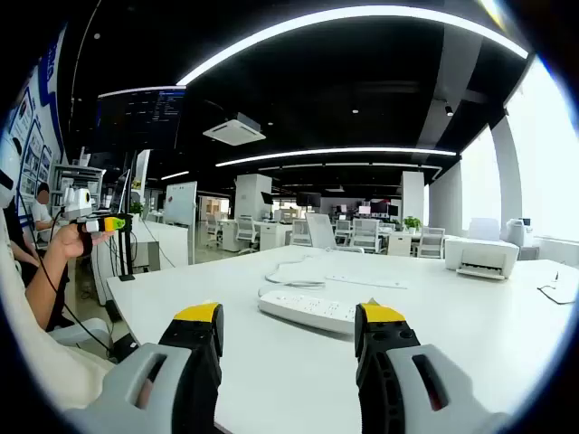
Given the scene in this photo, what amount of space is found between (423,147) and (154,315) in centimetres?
491.0

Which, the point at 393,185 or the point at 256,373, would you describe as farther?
the point at 393,185

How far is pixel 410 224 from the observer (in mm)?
3031

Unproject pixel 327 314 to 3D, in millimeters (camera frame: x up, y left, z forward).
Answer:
(-169, -70, 309)

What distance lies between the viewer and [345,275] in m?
0.68

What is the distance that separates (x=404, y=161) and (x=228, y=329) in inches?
220.75

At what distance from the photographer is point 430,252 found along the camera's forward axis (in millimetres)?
2458

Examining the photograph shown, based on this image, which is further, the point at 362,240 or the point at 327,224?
the point at 362,240

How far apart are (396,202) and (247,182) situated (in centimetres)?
463.9

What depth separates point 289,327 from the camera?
0.32 metres

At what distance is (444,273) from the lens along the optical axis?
611mm

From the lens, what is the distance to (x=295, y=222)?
3.65 metres

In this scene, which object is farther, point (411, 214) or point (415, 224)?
point (411, 214)

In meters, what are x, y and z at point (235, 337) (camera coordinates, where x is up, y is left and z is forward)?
(-0.198, 0.090, 0.269)

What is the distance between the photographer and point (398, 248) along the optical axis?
2705mm

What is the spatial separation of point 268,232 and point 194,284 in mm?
3383

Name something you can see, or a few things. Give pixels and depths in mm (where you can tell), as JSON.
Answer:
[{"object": "long white power strip", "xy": [308, 310], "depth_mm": 326}, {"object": "thin white bar", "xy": [366, 282], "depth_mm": 581}, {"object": "white table", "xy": [271, 381], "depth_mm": 178}, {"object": "white printer", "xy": [481, 256]}]

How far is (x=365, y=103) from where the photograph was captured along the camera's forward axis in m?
2.44
